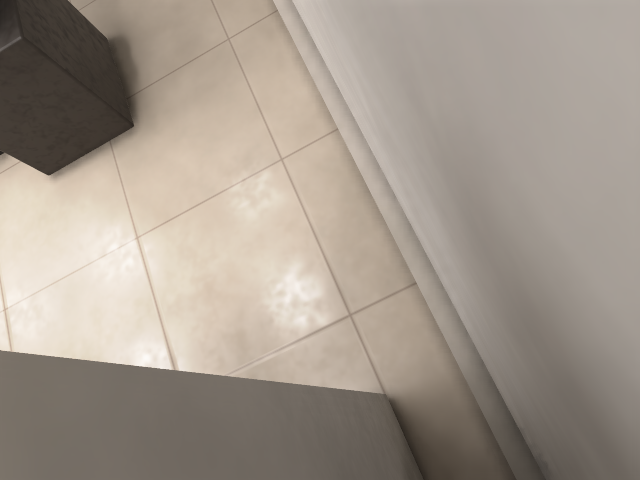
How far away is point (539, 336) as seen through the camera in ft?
1.00

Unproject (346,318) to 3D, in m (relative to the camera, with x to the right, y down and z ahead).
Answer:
(0.080, 0.237, 1.579)

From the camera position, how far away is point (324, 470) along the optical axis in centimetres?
71.4

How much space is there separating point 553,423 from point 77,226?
190.9cm

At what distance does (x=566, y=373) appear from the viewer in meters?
0.28

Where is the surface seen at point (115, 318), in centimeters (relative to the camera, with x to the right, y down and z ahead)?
(-71.2, 27.3, 181.8)

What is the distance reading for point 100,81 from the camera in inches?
76.23

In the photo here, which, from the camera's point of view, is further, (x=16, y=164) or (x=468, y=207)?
(x=16, y=164)

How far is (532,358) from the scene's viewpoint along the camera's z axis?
0.38m

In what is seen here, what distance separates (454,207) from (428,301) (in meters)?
1.05

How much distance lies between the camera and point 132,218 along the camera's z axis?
1.92 metres

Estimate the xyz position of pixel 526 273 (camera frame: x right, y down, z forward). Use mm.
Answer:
(99, 16, 251)

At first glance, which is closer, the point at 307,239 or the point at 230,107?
the point at 307,239

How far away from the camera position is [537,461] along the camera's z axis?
1.16 metres

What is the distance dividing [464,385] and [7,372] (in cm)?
130.7

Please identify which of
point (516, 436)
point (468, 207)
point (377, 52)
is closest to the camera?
point (468, 207)

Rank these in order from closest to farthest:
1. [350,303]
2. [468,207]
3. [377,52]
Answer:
[468,207] < [377,52] < [350,303]

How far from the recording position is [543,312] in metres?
0.26

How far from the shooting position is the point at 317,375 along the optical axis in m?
1.55

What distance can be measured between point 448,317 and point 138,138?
1.37 meters

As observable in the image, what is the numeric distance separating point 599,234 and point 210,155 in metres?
1.85

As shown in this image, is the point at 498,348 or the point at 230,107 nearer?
the point at 498,348

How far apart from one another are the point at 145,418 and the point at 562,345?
30.3 cm
